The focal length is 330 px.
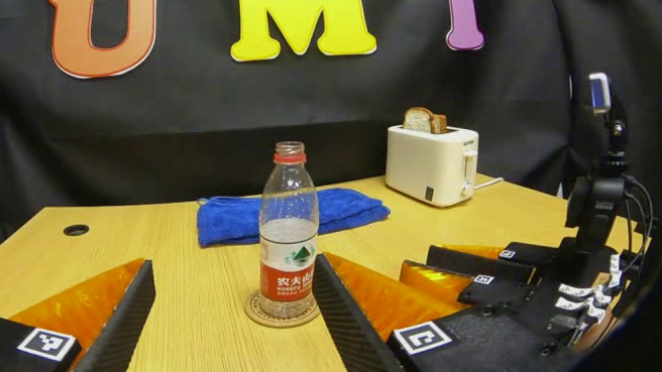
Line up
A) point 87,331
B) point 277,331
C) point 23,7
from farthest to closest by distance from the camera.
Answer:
point 23,7 > point 277,331 > point 87,331

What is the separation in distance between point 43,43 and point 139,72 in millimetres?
261

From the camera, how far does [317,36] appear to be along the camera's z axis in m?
0.62

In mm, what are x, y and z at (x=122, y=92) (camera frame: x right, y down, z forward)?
(-412, -207, 520)

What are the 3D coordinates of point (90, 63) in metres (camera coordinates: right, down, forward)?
(-0.484, -0.278, 0.478)

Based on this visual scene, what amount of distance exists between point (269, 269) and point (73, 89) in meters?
0.59

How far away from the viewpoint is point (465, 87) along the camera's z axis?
0.80 metres

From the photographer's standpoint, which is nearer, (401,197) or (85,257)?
(85,257)

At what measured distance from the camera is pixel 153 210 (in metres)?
0.57

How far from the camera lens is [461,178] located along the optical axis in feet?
2.00

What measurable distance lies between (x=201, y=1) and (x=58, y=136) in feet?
1.51

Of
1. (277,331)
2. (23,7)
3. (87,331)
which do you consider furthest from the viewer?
(23,7)

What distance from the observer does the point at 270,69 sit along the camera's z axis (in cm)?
60.8

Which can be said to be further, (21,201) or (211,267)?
(21,201)

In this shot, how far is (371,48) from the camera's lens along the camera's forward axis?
67.7cm

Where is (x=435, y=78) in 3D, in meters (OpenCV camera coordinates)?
(0.288, -0.296, 0.773)

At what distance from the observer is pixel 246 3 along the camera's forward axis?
546mm

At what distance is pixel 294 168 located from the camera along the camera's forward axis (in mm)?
268

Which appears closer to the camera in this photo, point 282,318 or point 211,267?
point 282,318

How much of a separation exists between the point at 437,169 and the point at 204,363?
1.727 feet

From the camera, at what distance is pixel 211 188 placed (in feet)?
2.14

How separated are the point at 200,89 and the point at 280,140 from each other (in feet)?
0.67

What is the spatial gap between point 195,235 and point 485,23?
0.93m
